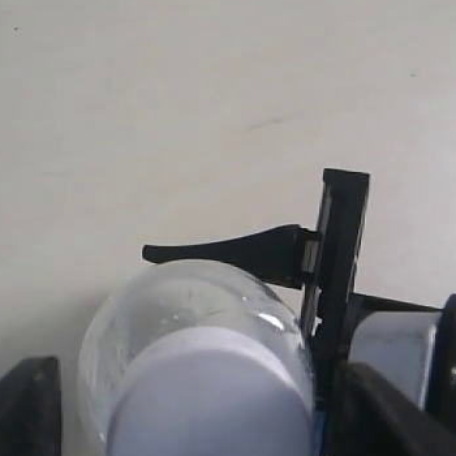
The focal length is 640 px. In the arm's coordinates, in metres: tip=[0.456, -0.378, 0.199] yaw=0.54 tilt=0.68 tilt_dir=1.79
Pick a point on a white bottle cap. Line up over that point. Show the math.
White bottle cap: at (206, 442)
Going straight down, the gripper lands at: (205, 408)
Offset right in the picture ≈ -0.001 m
Offset up in the picture ≈ -0.007 m
Picture right, in the arm's axes = (cos(yaw), sin(yaw)) = (cos(0.54), sin(0.54)) = (0.858, 0.514)
Picture up, in the arm's axes = (-sin(yaw), cos(yaw)) = (-0.514, 0.858)
Move = offset right * picture right + offset up * picture up = -0.001 * (0.858, 0.514) + (-0.007) * (-0.514, 0.858) = (0.003, -0.007) m
Goal = tip + move = (0.456, -0.378) + (0.003, -0.007) = (0.459, -0.385) m
Distance to move = sqrt(0.003^2 + (-0.007)^2) = 0.008 m
Lined up before moving (within 0.02 m)? 0.008 < 0.02, so yes
